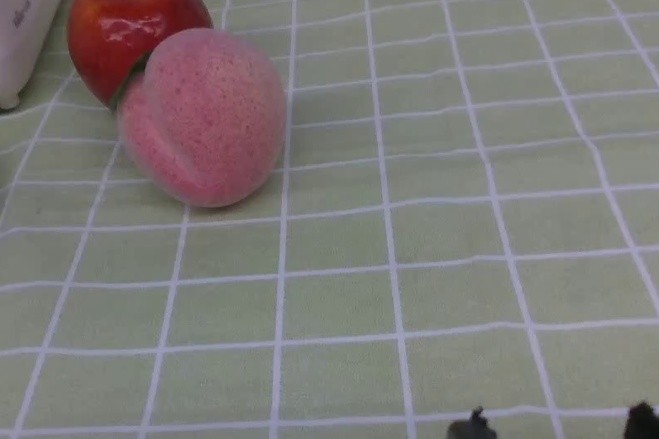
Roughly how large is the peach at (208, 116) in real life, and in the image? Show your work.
Physical size ≈ 7.5 cm
Opposite edges: (157, 185), (258, 50)
Size in pixels = √((258 - 157)² + (185 - 50)²) = 169 px
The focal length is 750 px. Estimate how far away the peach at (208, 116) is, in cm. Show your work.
Distance from the camera = focal length × physical size / size in pixels = 750 × 7.5 / 169 = 33.3 cm
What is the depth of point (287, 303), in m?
0.312
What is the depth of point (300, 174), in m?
0.376
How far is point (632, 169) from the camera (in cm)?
34.0
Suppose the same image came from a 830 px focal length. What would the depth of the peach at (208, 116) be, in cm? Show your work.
Distance from the camera = focal length × physical size / size in pixels = 830 × 7.5 / 169 = 36.8 cm
